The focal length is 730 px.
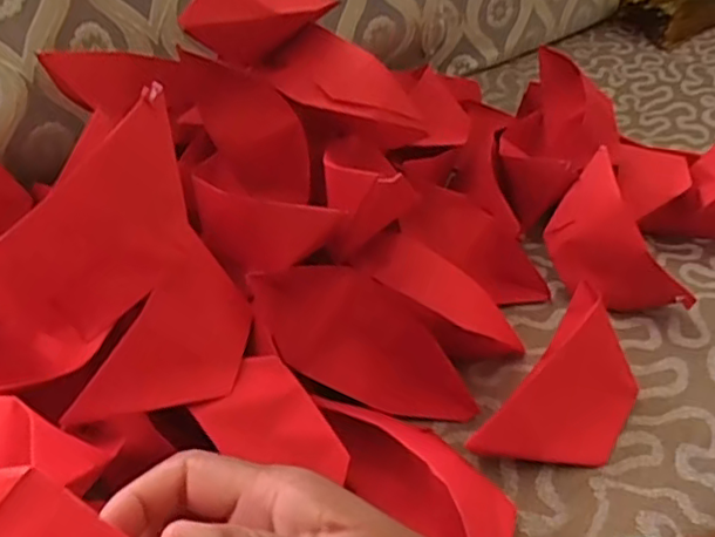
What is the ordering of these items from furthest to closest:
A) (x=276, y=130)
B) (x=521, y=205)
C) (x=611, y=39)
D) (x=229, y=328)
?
(x=611, y=39) > (x=521, y=205) > (x=276, y=130) > (x=229, y=328)

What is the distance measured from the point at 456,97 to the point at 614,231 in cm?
24.0

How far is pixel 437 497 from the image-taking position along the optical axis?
0.39m

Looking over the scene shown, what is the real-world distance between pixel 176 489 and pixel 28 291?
0.15 metres

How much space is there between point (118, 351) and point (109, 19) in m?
0.36

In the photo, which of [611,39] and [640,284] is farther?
[611,39]

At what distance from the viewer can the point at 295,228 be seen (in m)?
0.45

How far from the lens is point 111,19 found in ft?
2.02

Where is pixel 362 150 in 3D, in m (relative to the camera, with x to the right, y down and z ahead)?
(0.004, -0.089, 0.549)

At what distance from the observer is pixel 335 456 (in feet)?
1.30

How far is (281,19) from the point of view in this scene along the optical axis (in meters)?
0.48

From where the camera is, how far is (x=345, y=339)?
0.48 metres

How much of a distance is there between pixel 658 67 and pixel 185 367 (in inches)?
29.92

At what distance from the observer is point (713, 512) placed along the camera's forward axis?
433mm

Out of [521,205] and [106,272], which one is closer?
[106,272]

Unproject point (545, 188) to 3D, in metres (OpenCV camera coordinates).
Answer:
(0.156, -0.067, 0.603)

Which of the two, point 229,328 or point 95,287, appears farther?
point 229,328

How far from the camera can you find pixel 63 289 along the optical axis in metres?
0.37

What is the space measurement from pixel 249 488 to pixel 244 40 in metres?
0.33

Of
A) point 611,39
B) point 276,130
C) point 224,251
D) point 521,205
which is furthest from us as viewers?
point 611,39

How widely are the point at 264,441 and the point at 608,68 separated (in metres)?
0.69

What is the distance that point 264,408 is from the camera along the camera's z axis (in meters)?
0.40

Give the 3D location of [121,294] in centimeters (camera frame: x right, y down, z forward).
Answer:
(-12.2, 1.4, 37.7)
